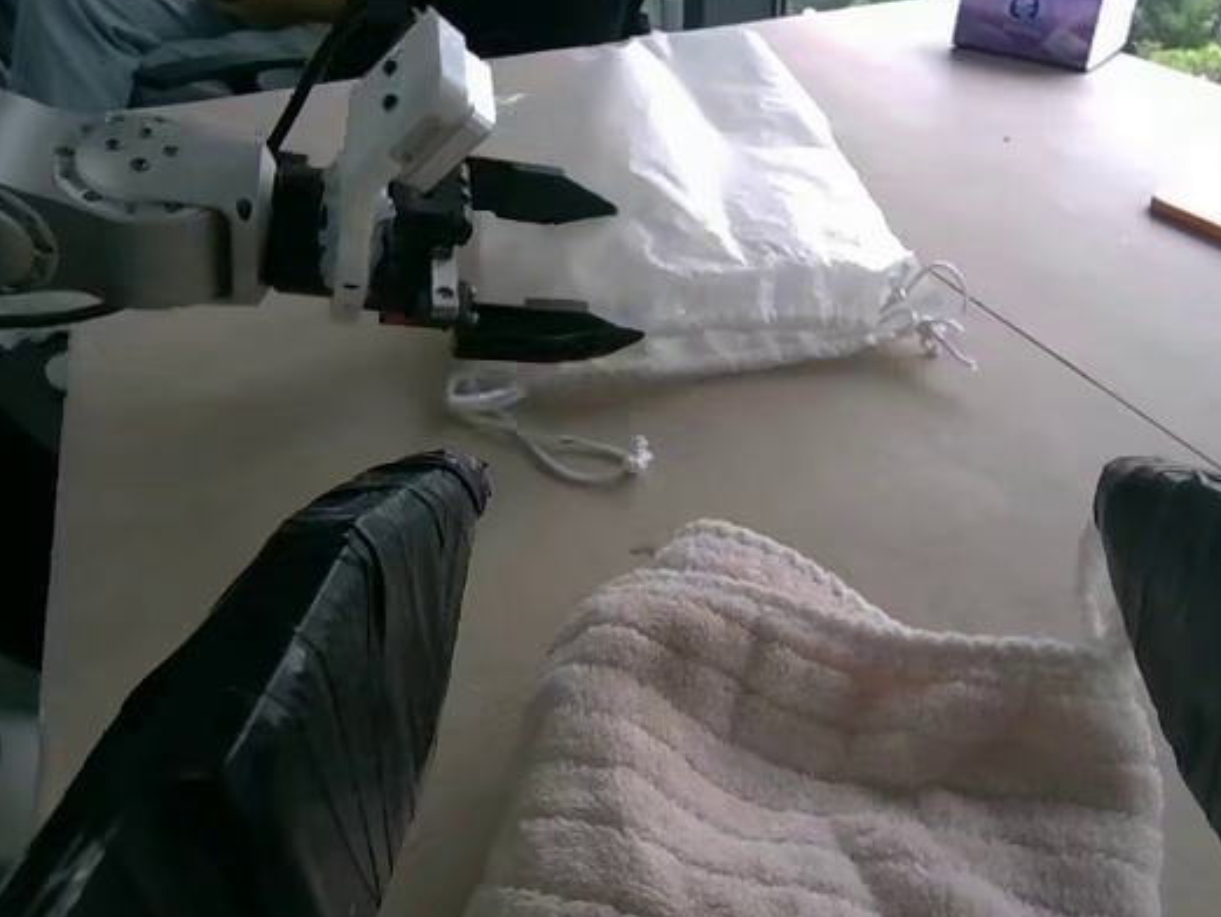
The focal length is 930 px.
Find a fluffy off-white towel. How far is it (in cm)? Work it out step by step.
Pixel: (775, 770)
Edge pixels: (532, 741), (1149, 741)
Size in the image = 1149 - 532 = 617 px
Real size ~ 13.2 cm
Depth = focal length * real size / size in the image = 930 * 13.2 / 617 = 19.9 cm
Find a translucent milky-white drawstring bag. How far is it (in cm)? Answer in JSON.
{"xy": [747, 251], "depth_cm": 39.2}
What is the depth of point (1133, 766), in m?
0.193
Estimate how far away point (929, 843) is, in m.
0.185
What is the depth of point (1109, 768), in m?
0.192
